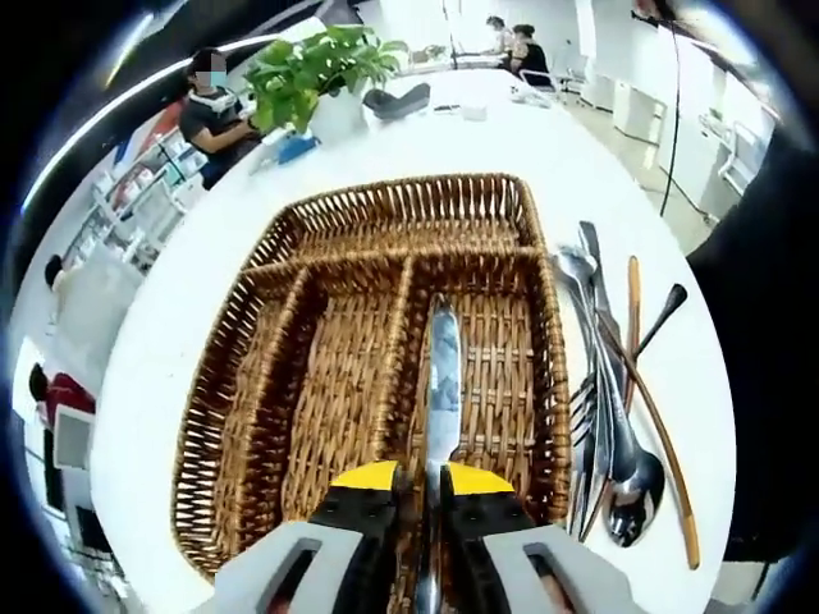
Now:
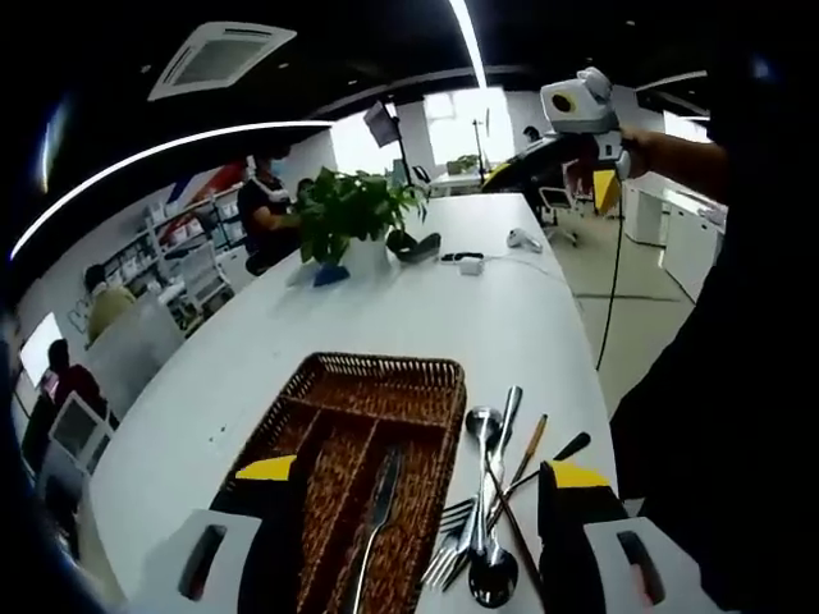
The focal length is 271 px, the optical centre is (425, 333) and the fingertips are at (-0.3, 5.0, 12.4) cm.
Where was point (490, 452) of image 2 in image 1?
[590, 296]
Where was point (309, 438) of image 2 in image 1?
[292, 316]
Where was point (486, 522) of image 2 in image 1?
[623, 411]
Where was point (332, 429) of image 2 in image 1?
[327, 301]
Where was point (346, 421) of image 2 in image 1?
[349, 279]
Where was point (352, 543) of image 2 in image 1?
[404, 498]
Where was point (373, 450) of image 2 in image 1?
[409, 315]
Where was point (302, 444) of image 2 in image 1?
[282, 329]
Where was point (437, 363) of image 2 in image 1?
[480, 180]
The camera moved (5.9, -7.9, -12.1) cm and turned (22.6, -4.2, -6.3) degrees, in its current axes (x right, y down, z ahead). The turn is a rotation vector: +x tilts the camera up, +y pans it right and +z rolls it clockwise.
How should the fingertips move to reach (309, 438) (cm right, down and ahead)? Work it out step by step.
Same point in image 1: (292, 316)
Lens distortion: too large to triangulate
Depth by eye ≈ 29.2 cm
Right of the camera ≈ -14.2 cm
Down from the camera ≈ 12.8 cm
Offset = (right, down, depth) − fingertips = (-14.2, 12.8, 29.2) − (-0.3, 5.0, 12.4) = (-13.9, 7.8, 16.8) cm
If I closed now, would that point be between the fingertips? no
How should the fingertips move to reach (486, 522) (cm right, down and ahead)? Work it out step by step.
Same point in image 1: (623, 411)
Lens distortion: too large to triangulate
Depth by eye ≈ 21.3 cm
Right of the camera ≈ 6.0 cm
Down from the camera ≈ 18.5 cm
Offset = (right, down, depth) − fingertips = (6.0, 18.5, 21.3) − (-0.3, 5.0, 12.4) = (6.3, 13.5, 8.9) cm
If I closed now, would that point be between the fingertips? no
